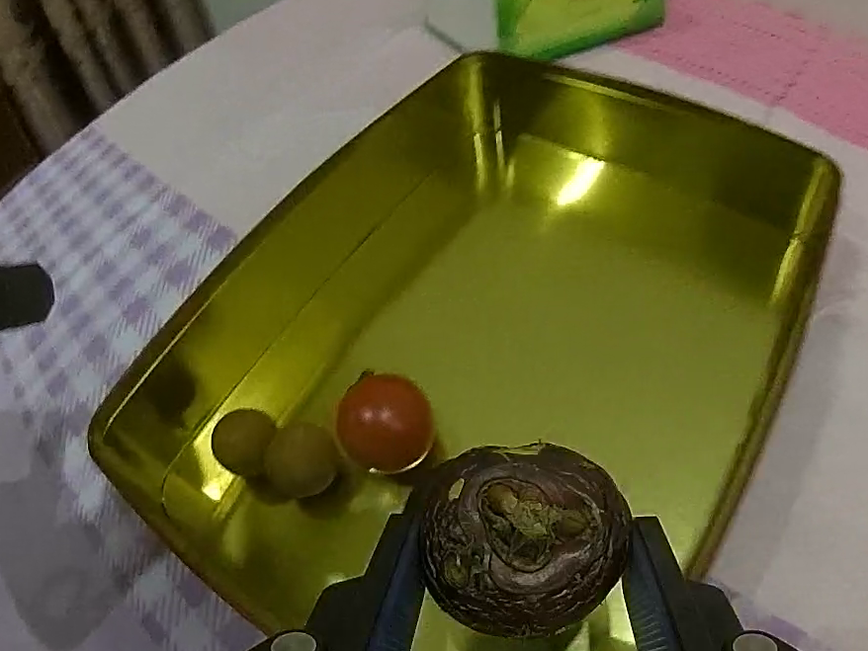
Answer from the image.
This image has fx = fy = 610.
Operator: If the gold tin tray near (568, 298) were shoved to the left across the picture, would it head toward the edge or the middle?
Robot: The middle.
Operator: Which side of the dark purple-brown round fruit near (524, 545) would I tap, right or left as seen in the image, to move it closer to the red tomato near (383, 422)?
Robot: Right.
Operator: Nudging the gold tin tray near (568, 298) so it sits further from the image's vertical centre line means moving it which way, left or right?
Robot: Right.
Operator: If I put my fingers on the right side of the dark purple-brown round fruit near (524, 545), from the camera's view, are they between the dark purple-brown round fruit near (524, 545) and the red tomato near (383, 422)?
Robot: No.
Operator: Of the statements the dark purple-brown round fruit near (524, 545) is nearer or the red tomato near (383, 422) is nearer, regarding closeness to the lens, which one holds?
Robot: The dark purple-brown round fruit is nearer.
